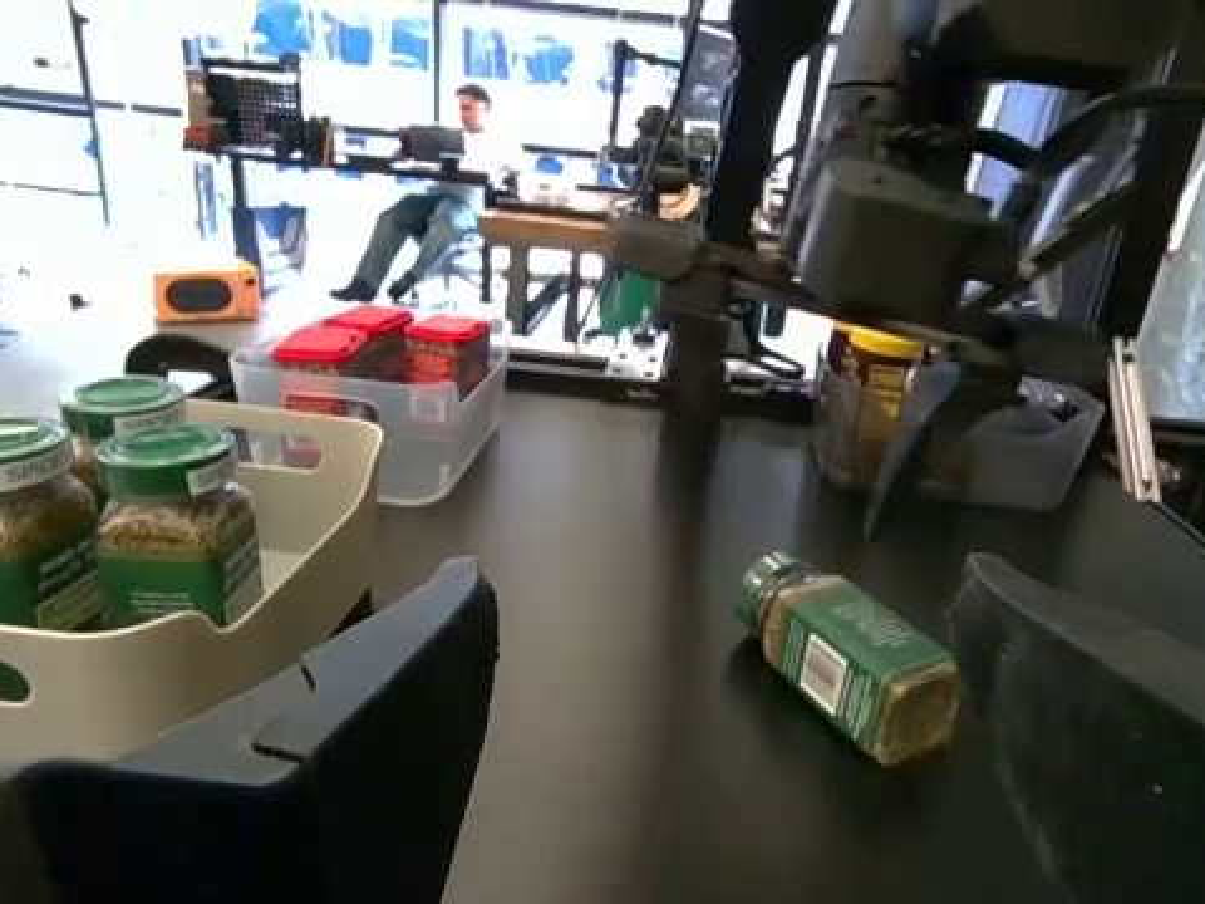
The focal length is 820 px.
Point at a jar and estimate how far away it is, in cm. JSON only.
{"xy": [854, 659], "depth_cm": 33.7}
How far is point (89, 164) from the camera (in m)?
3.384
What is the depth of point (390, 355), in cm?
57.2
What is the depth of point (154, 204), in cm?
348.6
